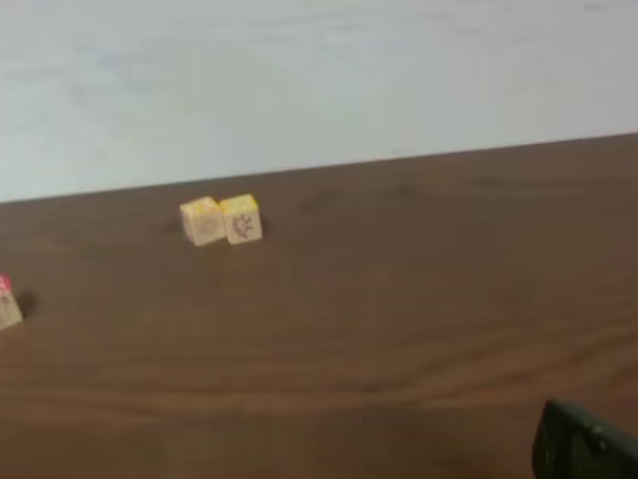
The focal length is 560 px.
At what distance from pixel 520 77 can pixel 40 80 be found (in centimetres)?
47.7

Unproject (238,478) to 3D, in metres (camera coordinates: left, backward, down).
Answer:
(0.042, -0.284, 0.123)

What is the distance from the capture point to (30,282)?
0.457 m

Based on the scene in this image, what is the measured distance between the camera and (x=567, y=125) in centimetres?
60.1

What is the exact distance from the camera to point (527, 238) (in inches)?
17.99

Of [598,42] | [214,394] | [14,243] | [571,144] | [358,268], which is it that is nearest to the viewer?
[214,394]

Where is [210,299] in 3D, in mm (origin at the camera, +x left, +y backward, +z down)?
(83, -418, 45)

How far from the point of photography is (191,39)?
0.535 metres

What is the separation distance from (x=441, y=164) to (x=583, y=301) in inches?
9.34

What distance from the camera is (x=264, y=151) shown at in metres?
0.595

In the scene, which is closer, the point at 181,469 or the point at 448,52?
the point at 181,469

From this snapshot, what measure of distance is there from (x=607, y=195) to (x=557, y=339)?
0.203m

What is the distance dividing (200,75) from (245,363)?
320mm

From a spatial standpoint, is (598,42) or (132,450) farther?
(598,42)

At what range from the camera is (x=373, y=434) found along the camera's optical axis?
0.994 ft

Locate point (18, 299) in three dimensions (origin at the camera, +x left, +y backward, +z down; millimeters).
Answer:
(250, -437, 50)

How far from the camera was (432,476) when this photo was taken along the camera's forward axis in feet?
0.919

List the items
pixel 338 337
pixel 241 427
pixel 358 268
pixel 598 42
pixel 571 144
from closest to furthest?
pixel 241 427 → pixel 338 337 → pixel 358 268 → pixel 598 42 → pixel 571 144

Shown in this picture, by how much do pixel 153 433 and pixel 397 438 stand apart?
13.6cm

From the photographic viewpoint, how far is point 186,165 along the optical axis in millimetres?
598

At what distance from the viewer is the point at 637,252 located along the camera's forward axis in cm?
43.0

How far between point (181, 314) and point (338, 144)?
27.3cm
